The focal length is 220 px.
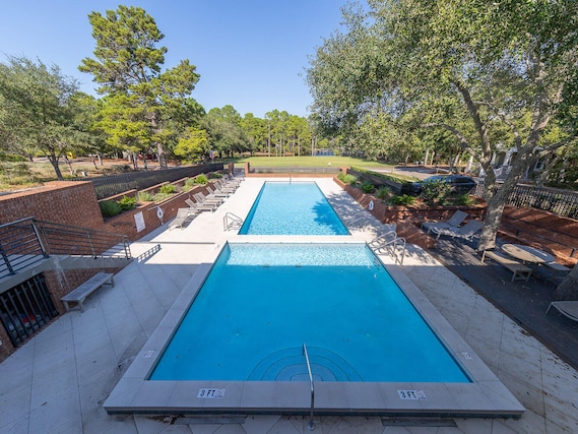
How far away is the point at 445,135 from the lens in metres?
12.7

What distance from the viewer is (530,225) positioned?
359 inches

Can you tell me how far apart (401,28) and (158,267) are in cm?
1020

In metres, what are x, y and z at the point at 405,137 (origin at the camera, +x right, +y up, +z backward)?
(4.15, 2.83, -8.03)

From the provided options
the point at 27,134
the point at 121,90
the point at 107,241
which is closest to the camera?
the point at 107,241

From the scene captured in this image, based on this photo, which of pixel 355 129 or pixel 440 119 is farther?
pixel 355 129

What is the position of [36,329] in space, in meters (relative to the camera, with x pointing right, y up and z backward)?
(-5.63, -2.50, -4.91)

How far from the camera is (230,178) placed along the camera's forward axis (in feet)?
79.3

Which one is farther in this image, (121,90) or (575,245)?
(121,90)

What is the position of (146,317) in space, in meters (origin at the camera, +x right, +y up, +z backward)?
(-3.39, -2.39, -5.28)

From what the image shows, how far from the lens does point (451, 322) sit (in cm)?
523

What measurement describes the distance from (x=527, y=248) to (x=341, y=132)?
7840 mm

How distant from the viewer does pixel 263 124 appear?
229 ft

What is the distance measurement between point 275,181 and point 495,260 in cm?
1928

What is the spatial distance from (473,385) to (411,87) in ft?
23.9

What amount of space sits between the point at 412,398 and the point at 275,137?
72072 mm

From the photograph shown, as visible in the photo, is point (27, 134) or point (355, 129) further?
point (27, 134)

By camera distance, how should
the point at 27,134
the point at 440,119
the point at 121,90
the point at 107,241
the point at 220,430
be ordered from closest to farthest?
the point at 220,430, the point at 440,119, the point at 107,241, the point at 27,134, the point at 121,90

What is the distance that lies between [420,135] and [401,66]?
330 cm

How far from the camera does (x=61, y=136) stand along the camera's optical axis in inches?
563

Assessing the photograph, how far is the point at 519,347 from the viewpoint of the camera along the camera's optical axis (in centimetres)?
461

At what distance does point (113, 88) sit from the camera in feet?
65.0

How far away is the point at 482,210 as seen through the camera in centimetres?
1145
